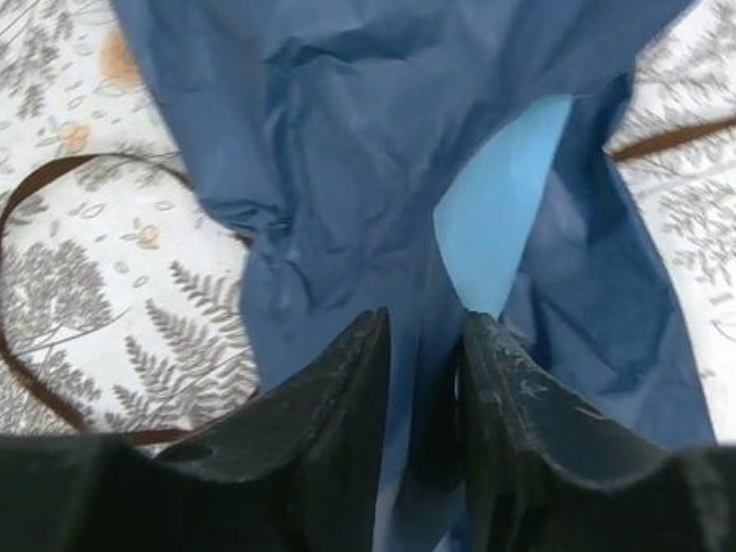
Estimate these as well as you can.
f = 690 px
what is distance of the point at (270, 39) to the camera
9.9 in
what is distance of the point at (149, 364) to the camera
11.9 in
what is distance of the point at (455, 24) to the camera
10.0 in
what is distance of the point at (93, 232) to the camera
12.7 in
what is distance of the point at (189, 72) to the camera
10.8 in
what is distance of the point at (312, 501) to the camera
2.7 in
